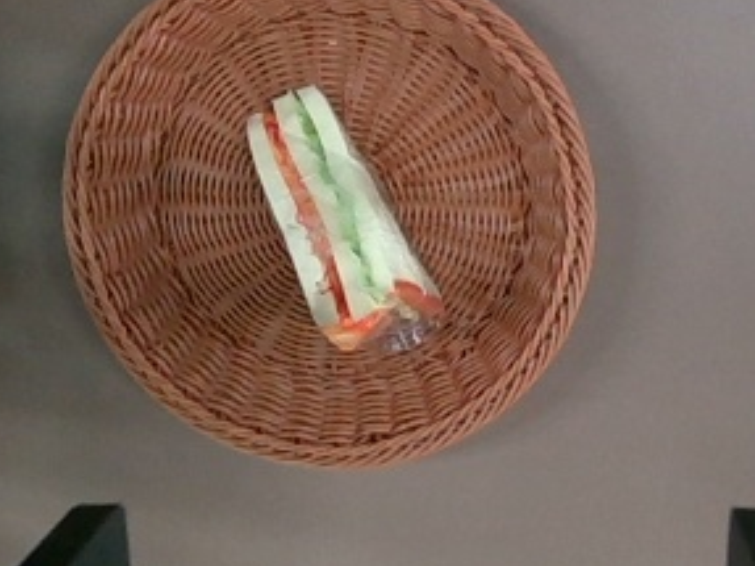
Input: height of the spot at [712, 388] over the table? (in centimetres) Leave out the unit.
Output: 0.0
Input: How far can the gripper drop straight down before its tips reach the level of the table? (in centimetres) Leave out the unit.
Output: 44.6
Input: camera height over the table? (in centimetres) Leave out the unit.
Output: 59.8
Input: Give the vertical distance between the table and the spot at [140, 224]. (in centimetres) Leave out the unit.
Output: 2.4
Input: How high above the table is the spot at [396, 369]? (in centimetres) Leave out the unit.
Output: 2.4
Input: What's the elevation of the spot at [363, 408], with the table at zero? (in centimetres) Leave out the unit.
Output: 3.6
